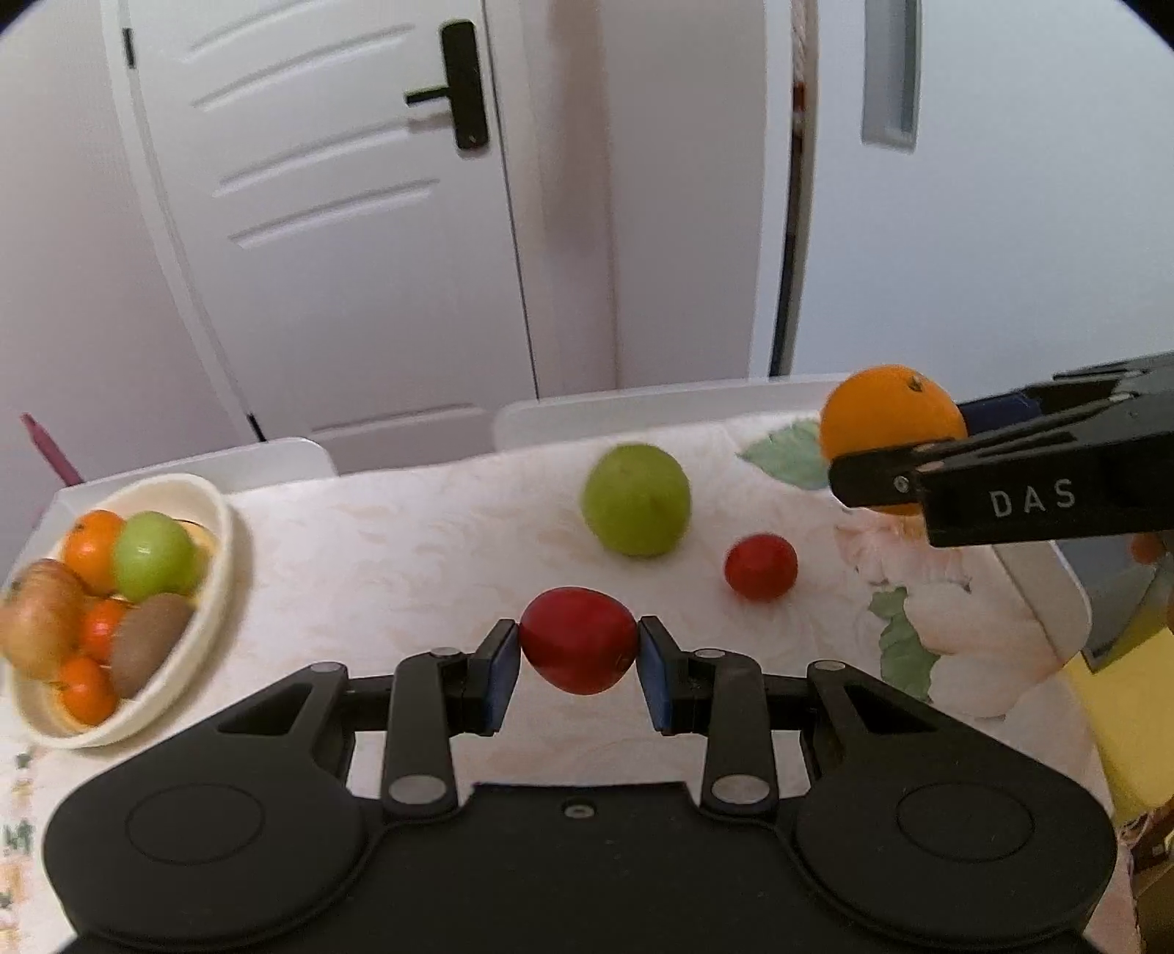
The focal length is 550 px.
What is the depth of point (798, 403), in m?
0.307
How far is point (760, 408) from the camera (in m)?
0.307
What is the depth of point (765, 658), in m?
0.219
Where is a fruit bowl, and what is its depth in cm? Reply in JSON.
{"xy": [189, 498], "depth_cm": 28.5}
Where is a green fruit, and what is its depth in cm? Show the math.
Location: (637, 492)
Endpoints: (636, 444), (636, 555)
Span in the image = 555 - 444 = 111 px
Actual span: about 5.1 cm
Depth = focal length * actual span / span in the image = 550 * 5.1 / 111 = 25.3 cm
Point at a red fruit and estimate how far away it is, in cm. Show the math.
Location: (580, 641)
Endpoints: (529, 605), (626, 670)
Span in the image = sqrt((626 - 529)^2 + (670 - 605)^2) = 117 px
Actual span: about 3.2 cm
Depth = focal length * actual span / span in the image = 550 * 3.2 / 117 = 15.0 cm
